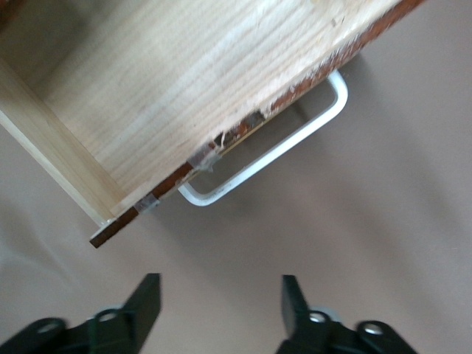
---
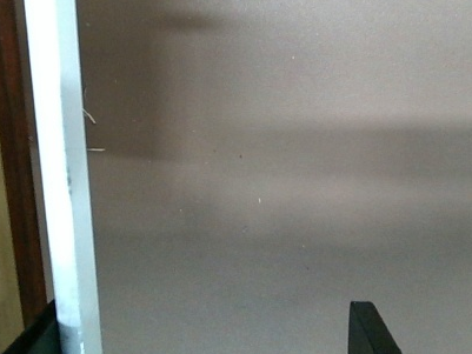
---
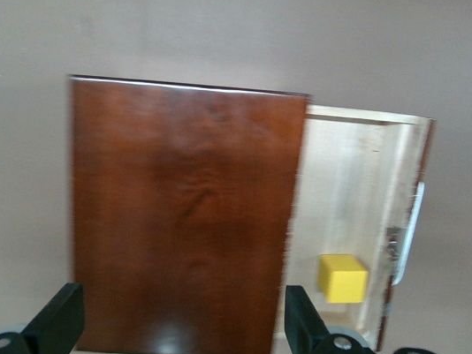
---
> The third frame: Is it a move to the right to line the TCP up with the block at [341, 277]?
yes
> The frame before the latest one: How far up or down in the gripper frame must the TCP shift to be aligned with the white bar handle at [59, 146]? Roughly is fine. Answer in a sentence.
I'd say 64mm up.
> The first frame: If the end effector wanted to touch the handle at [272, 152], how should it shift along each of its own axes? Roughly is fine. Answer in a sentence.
Go 39mm to the right, 79mm up and 88mm forward.
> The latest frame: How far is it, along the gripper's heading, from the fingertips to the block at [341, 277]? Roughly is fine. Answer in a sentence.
I'd say 290mm.
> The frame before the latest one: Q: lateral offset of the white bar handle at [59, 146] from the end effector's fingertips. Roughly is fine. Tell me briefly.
About 39mm to the left, I think.
